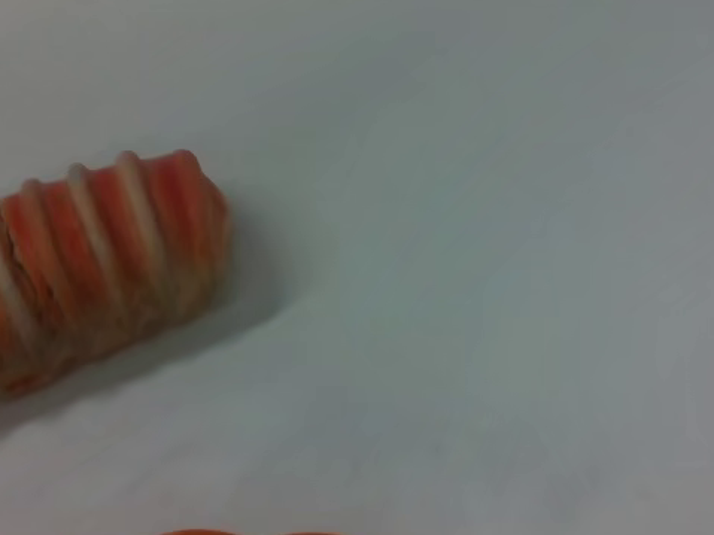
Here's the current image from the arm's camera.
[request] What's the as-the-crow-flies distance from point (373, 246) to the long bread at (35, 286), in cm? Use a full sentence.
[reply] Taking depth into account, point (373, 246) and the long bread at (35, 286) are 11.5cm apart.
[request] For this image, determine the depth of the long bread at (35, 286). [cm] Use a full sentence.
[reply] Seen from the camera, the long bread at (35, 286) lies at a depth of 27.6cm.
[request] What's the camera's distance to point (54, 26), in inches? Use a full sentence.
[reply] Along the camera's viewing axis, point (54, 26) is 14.9in out.
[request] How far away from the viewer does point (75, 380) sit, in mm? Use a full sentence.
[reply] Measured from the camera, point (75, 380) is 298mm away.
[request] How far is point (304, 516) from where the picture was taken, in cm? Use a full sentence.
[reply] Point (304, 516) has a depth from the camera of 27.6cm.
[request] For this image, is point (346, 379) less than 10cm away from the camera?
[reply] no
